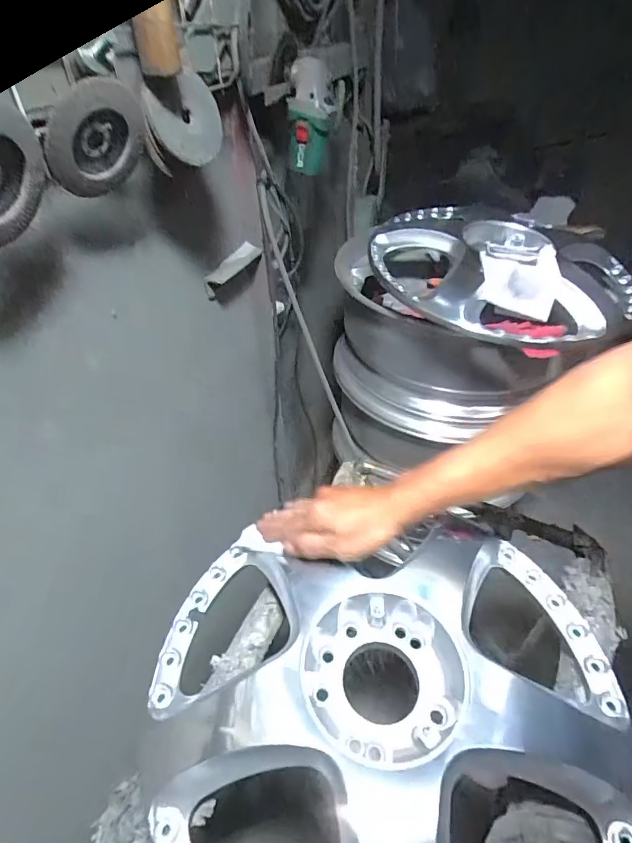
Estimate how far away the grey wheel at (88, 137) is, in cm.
39.3
